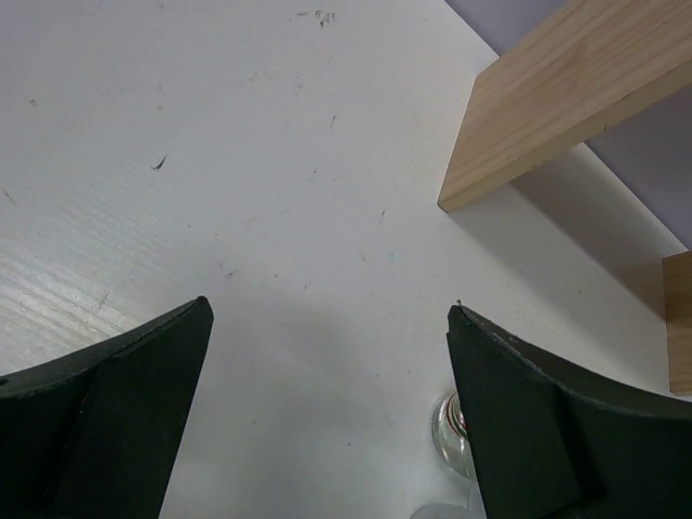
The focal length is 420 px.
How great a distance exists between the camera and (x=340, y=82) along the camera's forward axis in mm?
353

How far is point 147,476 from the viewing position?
0.343 feet

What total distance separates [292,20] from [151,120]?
161 mm

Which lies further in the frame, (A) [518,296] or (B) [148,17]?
(A) [518,296]

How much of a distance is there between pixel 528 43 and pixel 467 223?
0.633 feet

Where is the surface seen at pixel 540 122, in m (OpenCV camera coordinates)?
(0.147, -0.105, 0.314)

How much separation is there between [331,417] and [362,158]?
0.651ft

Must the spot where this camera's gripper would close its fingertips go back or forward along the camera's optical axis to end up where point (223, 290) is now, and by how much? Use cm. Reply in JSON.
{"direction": "forward", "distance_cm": 10.2}

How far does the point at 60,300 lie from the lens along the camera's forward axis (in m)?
0.207

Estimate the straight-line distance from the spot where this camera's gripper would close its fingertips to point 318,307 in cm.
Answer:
13.4

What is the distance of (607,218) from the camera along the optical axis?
0.537 metres

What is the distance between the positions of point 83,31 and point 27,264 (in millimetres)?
147

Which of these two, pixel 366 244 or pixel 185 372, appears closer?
pixel 185 372

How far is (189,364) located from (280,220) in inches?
6.54

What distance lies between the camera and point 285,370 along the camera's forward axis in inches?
10.16

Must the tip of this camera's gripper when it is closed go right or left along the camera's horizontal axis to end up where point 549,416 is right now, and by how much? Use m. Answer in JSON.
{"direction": "right", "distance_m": 0.043}

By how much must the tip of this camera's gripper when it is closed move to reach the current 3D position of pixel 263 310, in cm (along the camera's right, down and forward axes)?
(-4.4, 1.2, 11.2)

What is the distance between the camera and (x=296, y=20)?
348 millimetres

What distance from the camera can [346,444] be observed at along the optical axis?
265mm

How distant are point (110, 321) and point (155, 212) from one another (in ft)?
0.217

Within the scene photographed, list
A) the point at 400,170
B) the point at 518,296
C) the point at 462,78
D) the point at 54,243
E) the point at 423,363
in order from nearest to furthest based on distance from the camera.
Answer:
the point at 54,243 → the point at 423,363 → the point at 400,170 → the point at 518,296 → the point at 462,78

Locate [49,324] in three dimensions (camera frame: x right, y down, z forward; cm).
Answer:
(-14.3, 3.0, 20.2)

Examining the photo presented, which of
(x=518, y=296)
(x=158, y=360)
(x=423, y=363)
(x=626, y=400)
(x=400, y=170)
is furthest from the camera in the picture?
(x=518, y=296)

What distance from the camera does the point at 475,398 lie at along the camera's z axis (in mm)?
119

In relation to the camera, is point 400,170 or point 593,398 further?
point 400,170

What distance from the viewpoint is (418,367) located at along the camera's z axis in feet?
1.025

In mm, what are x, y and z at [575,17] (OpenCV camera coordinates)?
(199, -210, 360)
